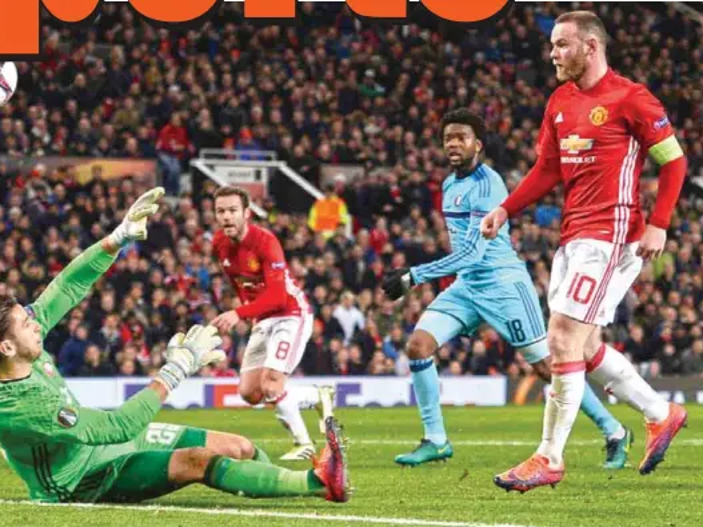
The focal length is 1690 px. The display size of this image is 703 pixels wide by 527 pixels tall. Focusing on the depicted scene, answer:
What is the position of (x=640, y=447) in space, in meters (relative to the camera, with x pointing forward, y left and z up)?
(14.53, -2.47, -1.57)

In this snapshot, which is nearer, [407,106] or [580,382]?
[580,382]

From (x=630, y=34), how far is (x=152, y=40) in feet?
36.5

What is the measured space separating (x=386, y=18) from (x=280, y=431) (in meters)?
12.8

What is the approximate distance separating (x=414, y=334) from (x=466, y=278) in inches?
23.1

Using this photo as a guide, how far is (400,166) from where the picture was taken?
30181mm

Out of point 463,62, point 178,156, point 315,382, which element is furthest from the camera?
point 463,62

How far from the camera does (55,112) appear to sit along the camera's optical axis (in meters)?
27.7

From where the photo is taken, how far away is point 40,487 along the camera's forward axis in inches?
349

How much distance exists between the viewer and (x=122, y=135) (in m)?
28.6

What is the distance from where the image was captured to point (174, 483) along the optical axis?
8890 mm

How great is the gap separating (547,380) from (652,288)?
15574mm

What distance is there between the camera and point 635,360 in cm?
2640

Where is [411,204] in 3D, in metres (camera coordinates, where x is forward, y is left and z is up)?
(29.11, -1.03, 1.01)

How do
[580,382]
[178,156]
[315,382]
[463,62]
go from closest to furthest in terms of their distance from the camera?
1. [580,382]
2. [315,382]
3. [178,156]
4. [463,62]

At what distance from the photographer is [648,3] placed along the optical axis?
38157 mm

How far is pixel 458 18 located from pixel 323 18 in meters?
5.86

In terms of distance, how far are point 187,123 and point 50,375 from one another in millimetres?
21151

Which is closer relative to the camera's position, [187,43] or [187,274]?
[187,274]

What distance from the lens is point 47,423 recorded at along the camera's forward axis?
8255 mm

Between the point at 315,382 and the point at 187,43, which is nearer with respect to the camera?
the point at 315,382

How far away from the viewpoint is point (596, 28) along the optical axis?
31.1 ft

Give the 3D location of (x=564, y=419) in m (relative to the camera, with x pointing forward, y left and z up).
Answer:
(9.51, -1.19, -0.87)
